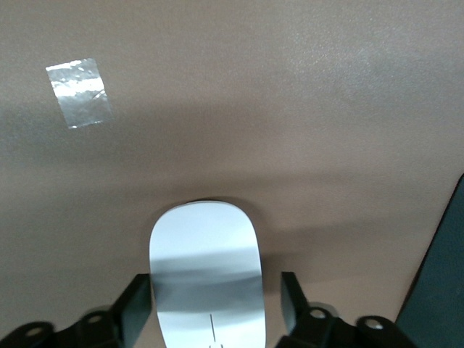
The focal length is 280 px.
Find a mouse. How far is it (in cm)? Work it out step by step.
Location: (205, 262)
Edges: (152, 280), (261, 272)
Size in the image = √((261 - 152)² + (280 - 272)²) = 109 px
Real size ≈ 5.8 cm
Distance = focal length × real size / size in the image = 280 × 5.8 / 109 = 14.9 cm
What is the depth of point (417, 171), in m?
0.158
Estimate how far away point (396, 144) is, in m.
0.153
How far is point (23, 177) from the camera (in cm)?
14.7
